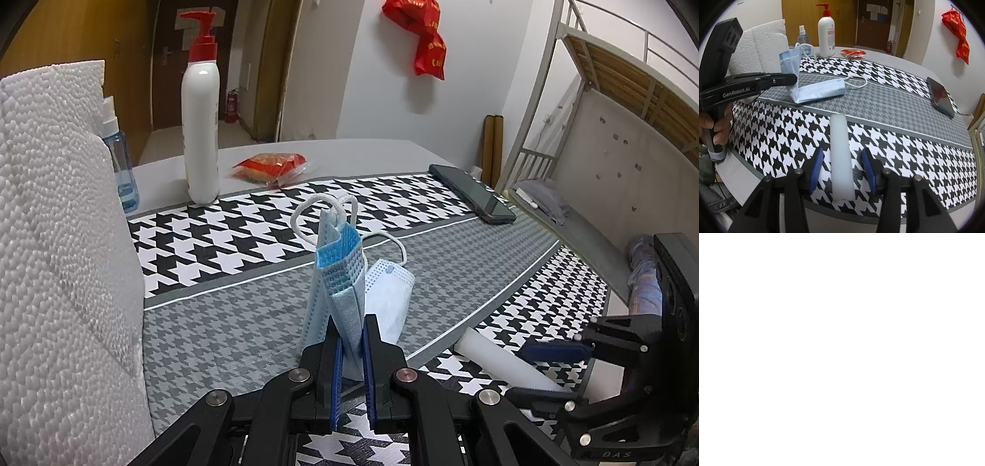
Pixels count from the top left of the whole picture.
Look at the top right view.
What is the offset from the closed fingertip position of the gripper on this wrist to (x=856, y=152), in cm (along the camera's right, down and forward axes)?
(1.6, 0.1, 0.0)

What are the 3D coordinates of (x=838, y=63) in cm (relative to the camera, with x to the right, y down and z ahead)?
(-1.2, -17.1, 28.7)

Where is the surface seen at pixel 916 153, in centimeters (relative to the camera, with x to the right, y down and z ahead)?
(10.5, 4.4, 12.5)

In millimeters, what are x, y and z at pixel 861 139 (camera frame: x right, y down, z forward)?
(25, 23, 141)

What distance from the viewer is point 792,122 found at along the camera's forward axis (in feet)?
0.513

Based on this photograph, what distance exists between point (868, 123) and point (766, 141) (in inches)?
6.13

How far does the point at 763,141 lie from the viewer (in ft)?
0.437

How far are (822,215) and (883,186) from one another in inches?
2.97

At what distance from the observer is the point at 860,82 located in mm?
222

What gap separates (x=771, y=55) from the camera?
0.607 ft

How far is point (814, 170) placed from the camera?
0.080 m

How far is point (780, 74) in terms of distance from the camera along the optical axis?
128mm

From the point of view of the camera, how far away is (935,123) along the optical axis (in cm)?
15.9

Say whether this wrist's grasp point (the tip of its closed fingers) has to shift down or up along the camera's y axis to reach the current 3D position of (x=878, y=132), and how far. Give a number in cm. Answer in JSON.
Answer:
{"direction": "up", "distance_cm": 2.1}

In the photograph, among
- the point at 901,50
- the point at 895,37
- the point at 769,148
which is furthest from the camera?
the point at 895,37

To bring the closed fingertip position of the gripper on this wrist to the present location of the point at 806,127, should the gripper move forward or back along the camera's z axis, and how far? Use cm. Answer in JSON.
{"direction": "forward", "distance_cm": 2.2}

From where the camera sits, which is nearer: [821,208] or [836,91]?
[821,208]

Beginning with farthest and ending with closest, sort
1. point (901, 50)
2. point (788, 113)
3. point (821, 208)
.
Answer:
point (901, 50)
point (788, 113)
point (821, 208)

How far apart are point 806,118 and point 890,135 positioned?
126 mm

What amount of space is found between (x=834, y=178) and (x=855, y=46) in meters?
3.751

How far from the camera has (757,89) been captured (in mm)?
90

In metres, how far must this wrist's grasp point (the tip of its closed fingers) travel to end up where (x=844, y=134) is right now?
0.022

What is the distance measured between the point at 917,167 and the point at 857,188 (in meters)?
0.087

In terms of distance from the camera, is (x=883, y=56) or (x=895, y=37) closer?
(x=883, y=56)

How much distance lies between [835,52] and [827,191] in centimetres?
42.5

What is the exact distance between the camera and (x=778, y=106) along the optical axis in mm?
178

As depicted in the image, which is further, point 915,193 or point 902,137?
point 902,137
